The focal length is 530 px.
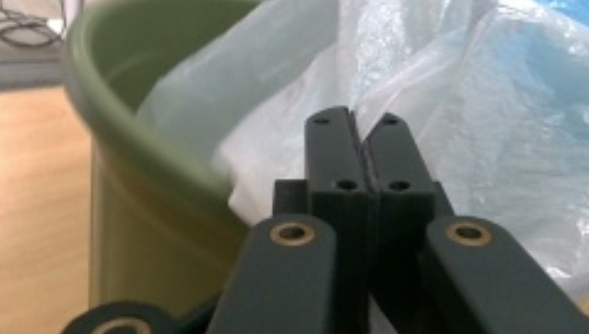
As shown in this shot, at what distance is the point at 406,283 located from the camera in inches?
3.51

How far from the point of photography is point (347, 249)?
0.09m

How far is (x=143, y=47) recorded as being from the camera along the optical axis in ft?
0.83

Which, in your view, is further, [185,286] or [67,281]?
[67,281]

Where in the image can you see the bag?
[536,106]

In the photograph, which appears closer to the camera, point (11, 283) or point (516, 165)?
point (516, 165)

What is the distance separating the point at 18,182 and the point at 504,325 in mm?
422

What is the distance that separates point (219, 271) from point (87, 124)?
0.185 ft

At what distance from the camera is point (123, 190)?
16.2cm

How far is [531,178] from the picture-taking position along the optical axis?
0.473 ft

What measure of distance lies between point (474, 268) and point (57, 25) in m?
2.35

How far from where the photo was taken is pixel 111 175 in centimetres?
16.5

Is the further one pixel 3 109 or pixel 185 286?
pixel 3 109

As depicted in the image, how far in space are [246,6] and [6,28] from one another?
2083mm

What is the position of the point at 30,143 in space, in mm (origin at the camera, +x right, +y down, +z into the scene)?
(-221, -20, 456)

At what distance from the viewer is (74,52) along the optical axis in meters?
0.17

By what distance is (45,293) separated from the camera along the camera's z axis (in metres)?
0.34

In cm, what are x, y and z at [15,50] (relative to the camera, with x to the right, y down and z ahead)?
(-98.5, -41.4, 192.7)
